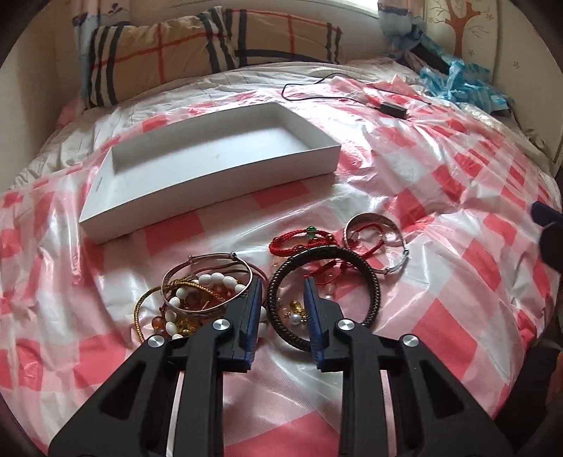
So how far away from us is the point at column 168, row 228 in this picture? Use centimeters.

Its depth is about 18.4 cm.

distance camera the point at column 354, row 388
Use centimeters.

4.7 cm from the camera.

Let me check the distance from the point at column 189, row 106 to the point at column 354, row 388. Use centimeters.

Just about 54.1 cm.

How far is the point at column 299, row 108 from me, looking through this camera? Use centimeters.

About 37.4 cm.

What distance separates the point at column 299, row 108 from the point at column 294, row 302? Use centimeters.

approx 37.0 cm

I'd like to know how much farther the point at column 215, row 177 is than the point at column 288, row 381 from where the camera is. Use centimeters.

It's 8.7 cm deeper.

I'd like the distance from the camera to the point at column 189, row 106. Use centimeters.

Depth: 41.1 cm.

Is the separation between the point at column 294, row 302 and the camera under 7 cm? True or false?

False

